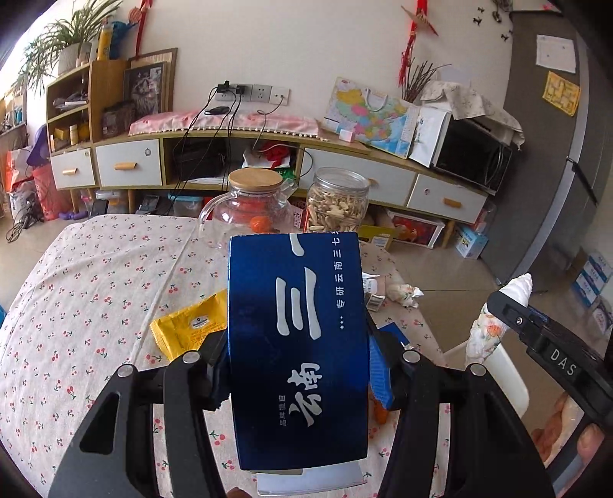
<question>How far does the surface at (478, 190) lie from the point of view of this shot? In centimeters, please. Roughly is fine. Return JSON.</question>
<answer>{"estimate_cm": 91}</answer>
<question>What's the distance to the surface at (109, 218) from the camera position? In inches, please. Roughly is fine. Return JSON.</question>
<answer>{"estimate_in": 16}</answer>
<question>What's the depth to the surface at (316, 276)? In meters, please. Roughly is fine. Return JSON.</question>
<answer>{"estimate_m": 0.10}</answer>
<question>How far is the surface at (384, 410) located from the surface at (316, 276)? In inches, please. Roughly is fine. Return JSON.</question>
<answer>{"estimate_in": 8}</answer>
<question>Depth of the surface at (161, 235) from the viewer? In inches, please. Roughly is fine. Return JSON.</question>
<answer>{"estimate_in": 15}</answer>
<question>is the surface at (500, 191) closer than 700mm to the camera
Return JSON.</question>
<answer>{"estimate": false}</answer>
